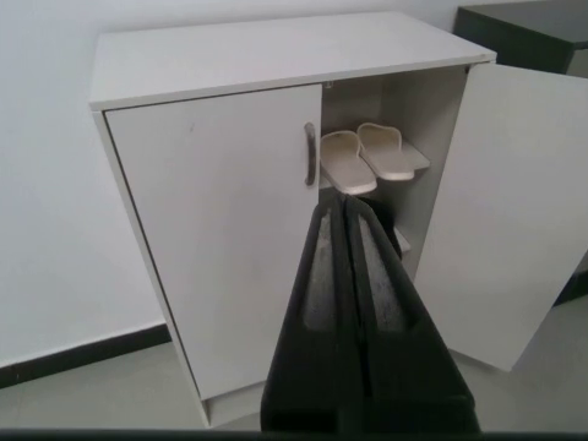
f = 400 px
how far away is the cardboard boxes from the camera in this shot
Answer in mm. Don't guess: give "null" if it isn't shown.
null
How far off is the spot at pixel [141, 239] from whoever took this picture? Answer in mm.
The z-distance from the camera to the spot at pixel [141, 239] is 538 millimetres.
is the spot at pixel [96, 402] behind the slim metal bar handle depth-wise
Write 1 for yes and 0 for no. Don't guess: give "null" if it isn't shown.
1
